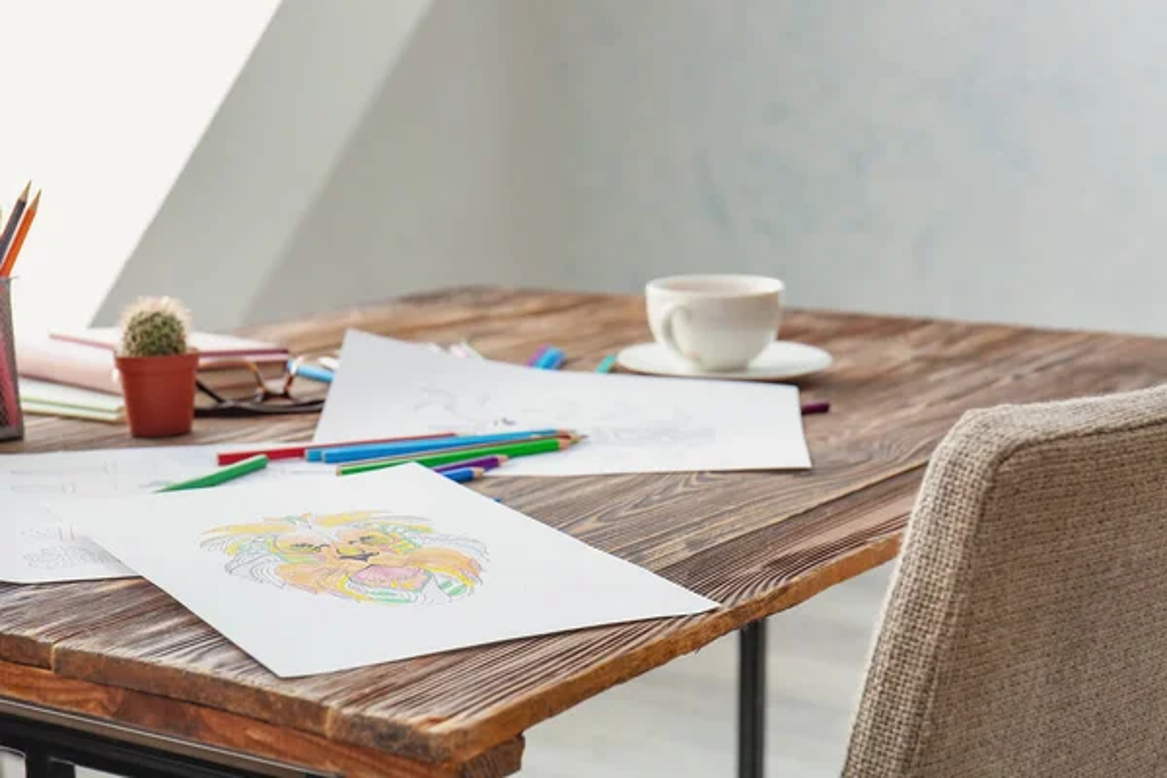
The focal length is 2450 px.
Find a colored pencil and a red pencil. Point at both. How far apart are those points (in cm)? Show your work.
Colored pencil: pixel (428, 446), depth ~ 158.3 cm
Red pencil: pixel (312, 448), depth ~ 158.2 cm
Gap in the image plane ~ 7.5 cm
Depth gap = 158.3 - 158.2 = 0.1 cm
Distance = sqrt(gap in the image plane**2 + depth gap**2) = sqrt(7.5**2 + 0.1**2) = 7.5 cm
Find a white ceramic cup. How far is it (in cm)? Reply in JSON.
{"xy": [714, 318], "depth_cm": 185.1}
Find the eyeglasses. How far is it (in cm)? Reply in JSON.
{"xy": [257, 391], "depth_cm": 181.5}
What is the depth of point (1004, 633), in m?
1.243
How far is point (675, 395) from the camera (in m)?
1.756
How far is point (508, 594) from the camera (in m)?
1.297
